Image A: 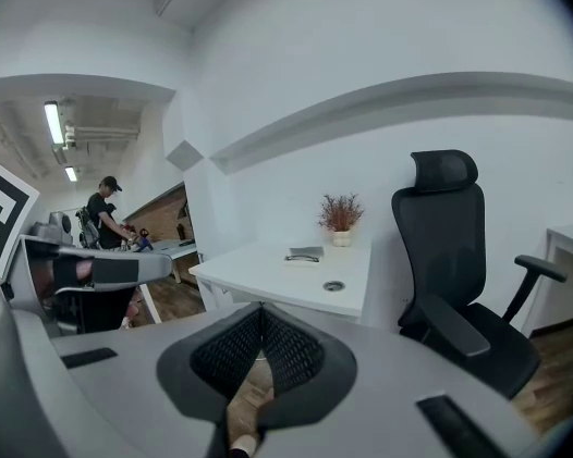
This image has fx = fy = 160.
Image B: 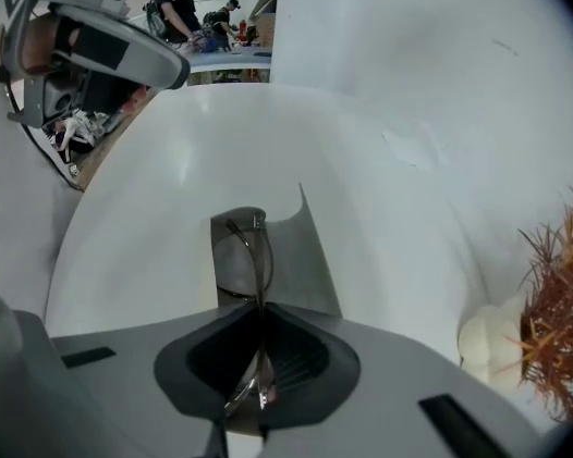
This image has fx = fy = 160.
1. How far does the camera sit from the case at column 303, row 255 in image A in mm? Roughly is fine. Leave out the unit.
708
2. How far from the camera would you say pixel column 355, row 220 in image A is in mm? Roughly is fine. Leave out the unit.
784
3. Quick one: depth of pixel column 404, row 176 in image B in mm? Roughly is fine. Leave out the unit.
244
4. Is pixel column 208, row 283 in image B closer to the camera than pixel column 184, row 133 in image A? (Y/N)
Y
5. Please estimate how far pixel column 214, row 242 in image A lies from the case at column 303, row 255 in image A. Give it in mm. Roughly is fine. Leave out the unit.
897
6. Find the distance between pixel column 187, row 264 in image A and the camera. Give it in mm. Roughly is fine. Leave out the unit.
2151
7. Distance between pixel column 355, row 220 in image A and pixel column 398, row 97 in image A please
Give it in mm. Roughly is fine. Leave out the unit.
684
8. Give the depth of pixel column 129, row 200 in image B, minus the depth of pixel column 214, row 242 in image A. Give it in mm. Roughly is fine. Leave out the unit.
-1153
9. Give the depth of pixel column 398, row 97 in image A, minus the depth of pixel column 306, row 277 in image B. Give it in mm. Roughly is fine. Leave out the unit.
479
